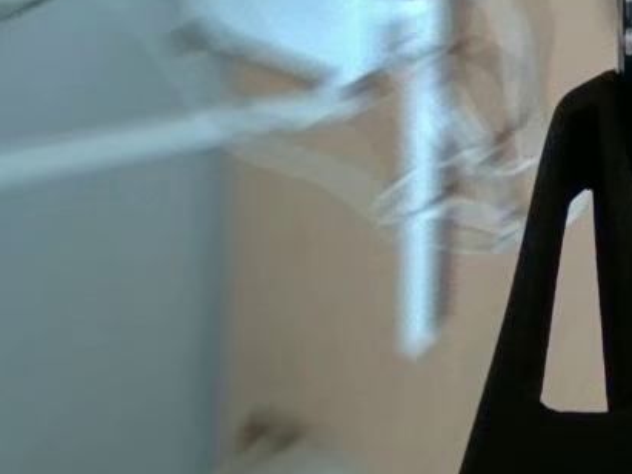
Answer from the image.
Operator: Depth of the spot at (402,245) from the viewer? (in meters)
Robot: The depth is 0.498 metres.
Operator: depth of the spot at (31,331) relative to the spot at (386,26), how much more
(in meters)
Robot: The gap is 0.098 metres.
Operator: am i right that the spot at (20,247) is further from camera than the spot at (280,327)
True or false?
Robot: False.
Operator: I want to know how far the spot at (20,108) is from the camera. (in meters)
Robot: The camera is 0.480 metres from the spot at (20,108).
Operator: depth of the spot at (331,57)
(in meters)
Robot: Somewhere near 0.451 metres.
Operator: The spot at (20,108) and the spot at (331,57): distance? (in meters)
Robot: Around 0.138 metres.
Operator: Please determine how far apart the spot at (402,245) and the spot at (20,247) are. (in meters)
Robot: Just about 0.175 metres.
